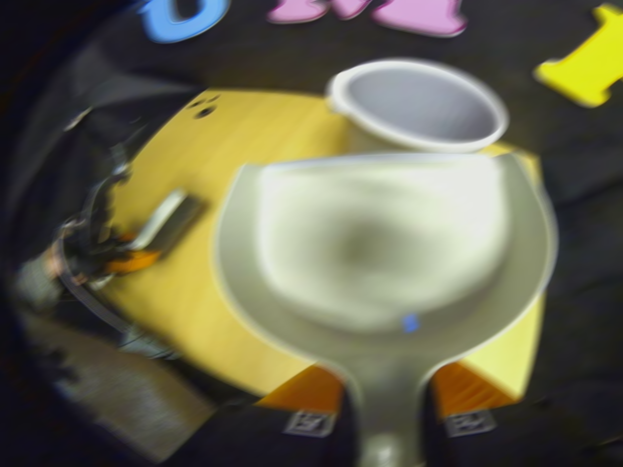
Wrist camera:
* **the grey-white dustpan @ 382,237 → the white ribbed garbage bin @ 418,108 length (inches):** 14.3
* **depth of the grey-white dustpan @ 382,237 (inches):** 6.7
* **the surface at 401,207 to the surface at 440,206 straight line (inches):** 1.1
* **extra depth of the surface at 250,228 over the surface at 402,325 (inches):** 1.8
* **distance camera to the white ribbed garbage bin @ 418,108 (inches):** 15.2
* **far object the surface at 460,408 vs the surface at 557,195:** surface at 557,195
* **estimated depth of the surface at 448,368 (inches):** 3.8
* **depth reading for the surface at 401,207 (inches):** 6.6
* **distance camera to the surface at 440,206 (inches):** 6.3
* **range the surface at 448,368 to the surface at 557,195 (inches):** 30.7
